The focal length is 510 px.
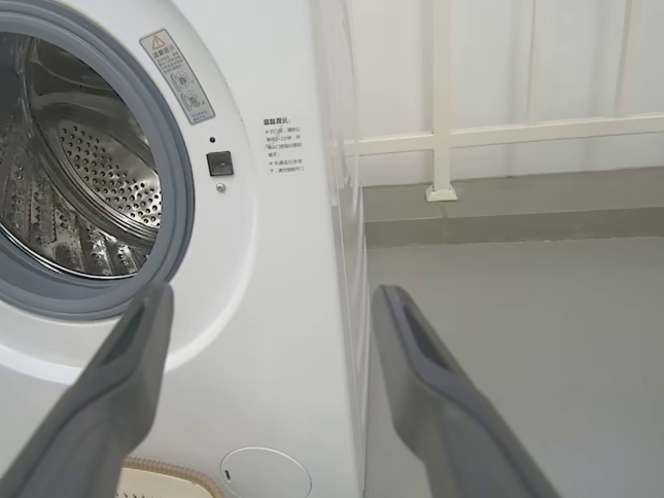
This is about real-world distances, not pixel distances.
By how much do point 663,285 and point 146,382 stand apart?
1.171m

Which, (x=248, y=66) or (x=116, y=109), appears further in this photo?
(x=116, y=109)

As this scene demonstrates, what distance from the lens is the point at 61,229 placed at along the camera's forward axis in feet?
2.554

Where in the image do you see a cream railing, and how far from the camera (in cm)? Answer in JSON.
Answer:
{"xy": [525, 125], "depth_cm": 131.5}

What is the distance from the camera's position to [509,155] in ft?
4.691

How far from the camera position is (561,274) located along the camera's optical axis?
112.7 centimetres

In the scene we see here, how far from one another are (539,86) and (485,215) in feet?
1.103

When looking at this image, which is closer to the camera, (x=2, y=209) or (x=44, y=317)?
(x=44, y=317)

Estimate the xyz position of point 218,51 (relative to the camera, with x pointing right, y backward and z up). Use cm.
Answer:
(-8.9, -38.9, 15.4)

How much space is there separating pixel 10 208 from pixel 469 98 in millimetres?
1068

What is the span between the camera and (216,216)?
47.2 centimetres

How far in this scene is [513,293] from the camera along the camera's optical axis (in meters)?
1.071

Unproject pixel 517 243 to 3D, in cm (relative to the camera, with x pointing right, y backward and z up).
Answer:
(42.7, -126.6, 1.3)

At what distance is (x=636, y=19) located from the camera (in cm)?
118.2

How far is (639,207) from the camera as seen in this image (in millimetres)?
1203

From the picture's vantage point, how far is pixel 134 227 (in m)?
0.881

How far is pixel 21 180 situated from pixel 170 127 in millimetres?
470

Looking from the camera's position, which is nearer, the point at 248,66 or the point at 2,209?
the point at 248,66
